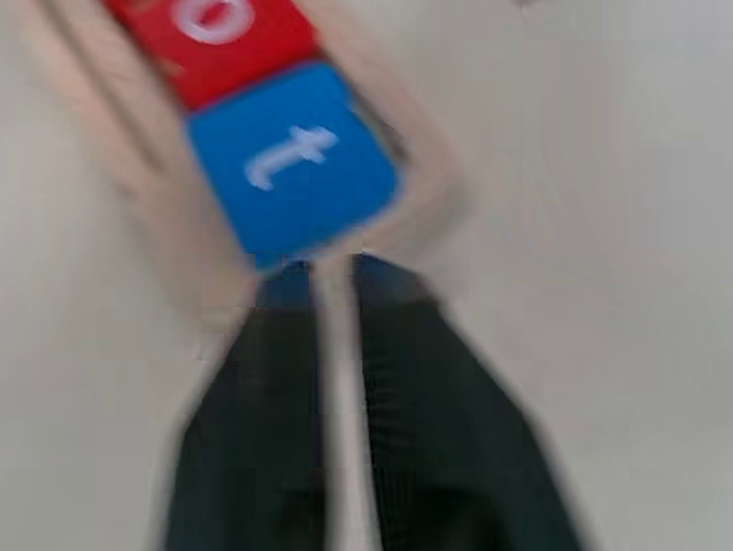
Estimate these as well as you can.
estimated depth of the spot at (446, 74) ... 150 mm
3D distance between the spot at (283, 136) and the spot at (161, 137) ... 26 mm
the spot at (346, 141) camera distance ... 122 mm
the spot at (283, 136) distance from lens ... 121 mm
